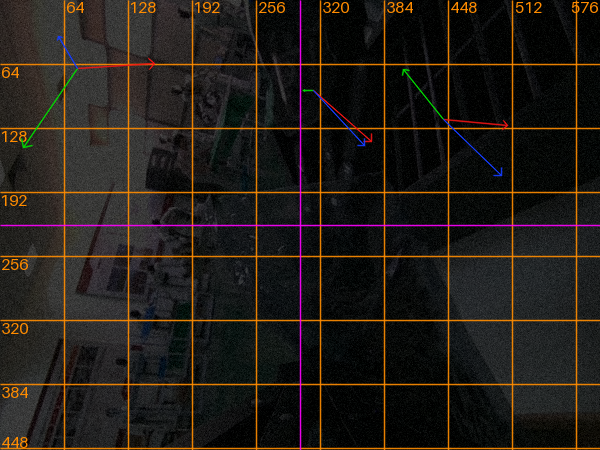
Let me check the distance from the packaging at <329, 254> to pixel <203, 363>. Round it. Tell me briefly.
Somewhere around 6.5 meters.
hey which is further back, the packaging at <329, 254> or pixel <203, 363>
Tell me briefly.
The more distant is pixel <203, 363>.
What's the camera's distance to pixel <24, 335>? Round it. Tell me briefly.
6.3 meters or so.
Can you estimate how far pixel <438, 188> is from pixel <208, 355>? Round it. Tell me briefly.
Close to 6.2 meters.
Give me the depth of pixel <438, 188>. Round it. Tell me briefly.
Somewhere near 0.4 meters.
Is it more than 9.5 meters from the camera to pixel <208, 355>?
nope
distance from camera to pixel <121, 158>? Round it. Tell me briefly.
Approximately 7.8 meters.
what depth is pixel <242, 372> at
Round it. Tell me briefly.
4.1 meters or so.
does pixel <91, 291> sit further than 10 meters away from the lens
nope
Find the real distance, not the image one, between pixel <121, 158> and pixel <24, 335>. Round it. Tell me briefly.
Best guess: 3.8 meters.
